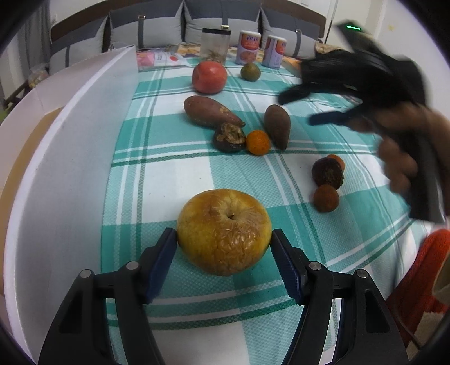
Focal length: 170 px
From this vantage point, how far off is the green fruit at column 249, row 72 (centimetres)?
About 34.0 centimetres.
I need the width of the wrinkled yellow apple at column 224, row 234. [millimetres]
About 62 millimetres.
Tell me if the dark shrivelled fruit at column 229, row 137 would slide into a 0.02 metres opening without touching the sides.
No.
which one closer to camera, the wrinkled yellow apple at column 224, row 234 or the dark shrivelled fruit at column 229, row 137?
The wrinkled yellow apple.
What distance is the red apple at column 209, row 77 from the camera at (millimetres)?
About 261 millimetres.
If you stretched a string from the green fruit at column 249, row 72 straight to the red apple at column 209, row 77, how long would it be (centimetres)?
About 14.0 centimetres.
